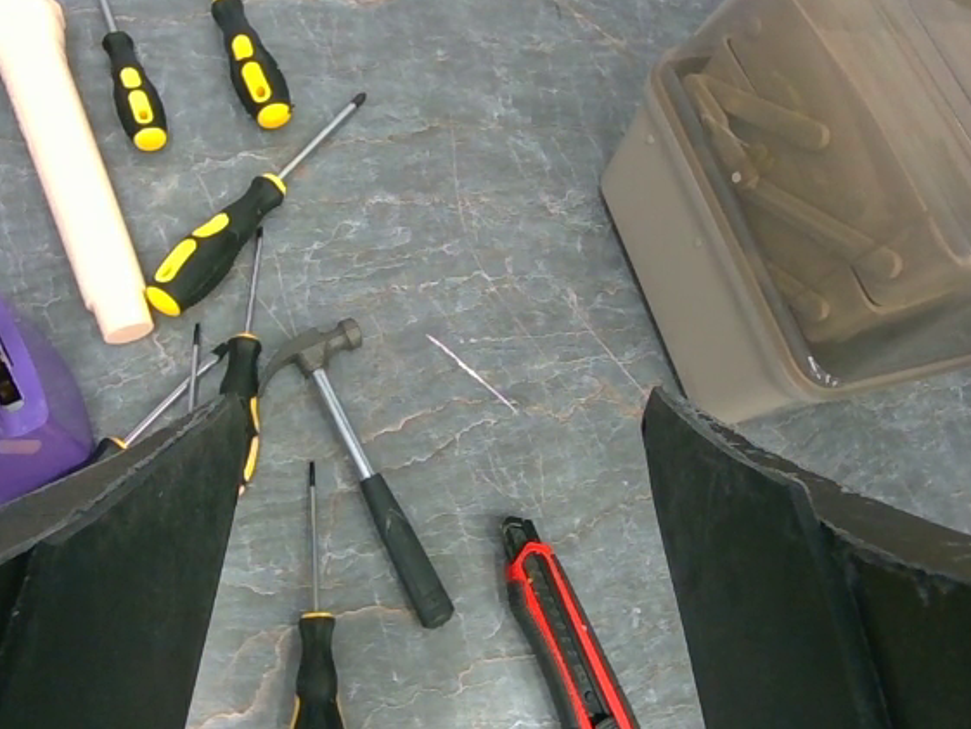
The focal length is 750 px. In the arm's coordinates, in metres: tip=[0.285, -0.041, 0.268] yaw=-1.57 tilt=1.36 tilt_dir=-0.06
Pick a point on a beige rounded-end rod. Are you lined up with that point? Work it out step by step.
Beige rounded-end rod: pixel (12, 18)
Spot straight below the gripper: (320, 586)
Offset right in the image ≈ -0.193 m
Offset up in the image ≈ 0.280 m
Image right, in the arm's axes = (cos(yaw), sin(yaw)) = (cos(-1.57), sin(-1.57)) = (0.001, -1.000)
Image up, in the arm's axes = (-sin(yaw), cos(yaw)) = (1.000, 0.001)
Move = offset right * image right + offset up * image up = -0.193 * (0.001, -1.000) + 0.280 * (1.000, 0.001) = (0.280, 0.193) m
Target = tip + move = (0.285, -0.041) + (0.280, 0.193) = (0.565, 0.152) m
Distance to move = sqrt(0.280^2 + 0.193^2) = 0.340 m
Lined up (within 0.02 m)? 0.340 >= 0.02, so no
